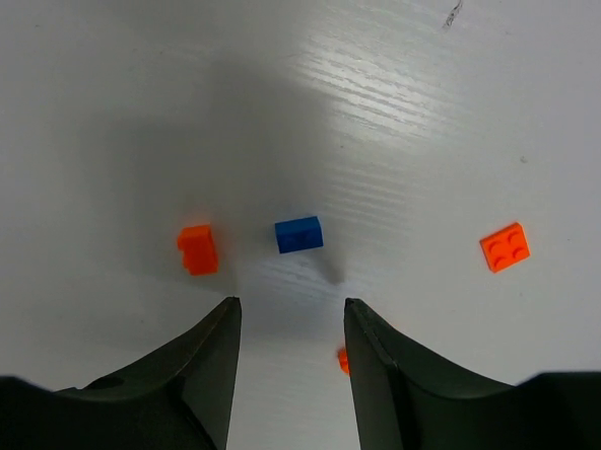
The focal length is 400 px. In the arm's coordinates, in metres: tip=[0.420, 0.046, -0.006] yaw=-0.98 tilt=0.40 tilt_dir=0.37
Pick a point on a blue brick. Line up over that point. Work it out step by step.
Blue brick: at (296, 235)
Spot straight below the gripper: (288, 290)
Offset right in the picture: about 0.002 m
Offset up in the picture: about 0.028 m
Picture right, in the arm's axes = (cos(yaw), sin(yaw)) = (cos(-0.98), sin(-0.98)) = (0.557, -0.830)
Picture up, in the arm's axes = (-sin(yaw), cos(yaw)) = (0.830, 0.557)
Move = offset right * picture right + offset up * picture up = 0.002 * (0.557, -0.830) + 0.028 * (0.830, 0.557) = (0.024, 0.014) m
New position = tip + move = (0.420, 0.046) + (0.024, 0.014) = (0.444, 0.060) m
Length of the move = sqrt(0.024^2 + 0.014^2) = 0.028 m
Lined up before the move (within 0.02 m)? 0.028 >= 0.02, so no
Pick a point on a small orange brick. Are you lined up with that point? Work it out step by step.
Small orange brick: at (505, 247)
Spot straight below the gripper: (288, 290)
Offset right in the picture: about 0.085 m
Offset up in the picture: about 0.015 m
Picture right, in the arm's axes = (cos(yaw), sin(yaw)) = (cos(-0.98), sin(-0.98)) = (0.557, -0.830)
Picture up, in the arm's axes = (-sin(yaw), cos(yaw)) = (0.830, 0.557)
Move = offset right * picture right + offset up * picture up = 0.085 * (0.557, -0.830) + 0.015 * (0.830, 0.557) = (0.060, -0.062) m
New position = tip + move = (0.420, 0.046) + (0.060, -0.062) = (0.480, -0.016) m
Length of the move = sqrt(0.060^2 + (-0.062)^2) = 0.086 m
Lined up (within 0.02 m)? 0.086 >= 0.02, so no
